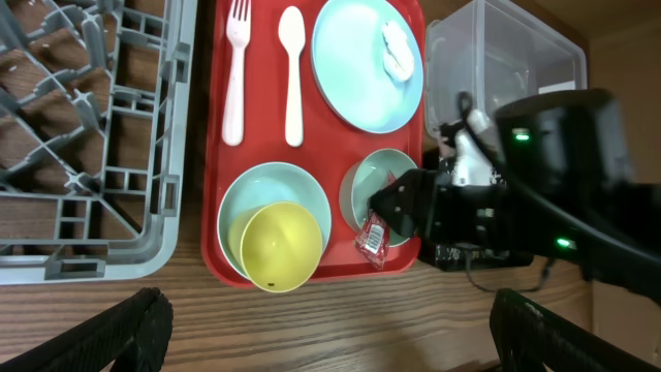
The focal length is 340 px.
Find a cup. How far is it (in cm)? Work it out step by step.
Location: (366, 177)
Edges: (342, 213), (398, 150)
Size in the image = sqrt((398 - 342)**2 + (213 - 150)**2) = 84 px
Physical size ~ 10.5 cm
Distance from the camera = focal length * physical size / size in the image = 340 * 10.5 / 84 = 42.5 cm
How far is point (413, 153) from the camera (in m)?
0.486
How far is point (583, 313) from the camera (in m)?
0.771
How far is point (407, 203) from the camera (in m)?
0.324
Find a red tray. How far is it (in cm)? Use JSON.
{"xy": [336, 146], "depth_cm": 42.0}
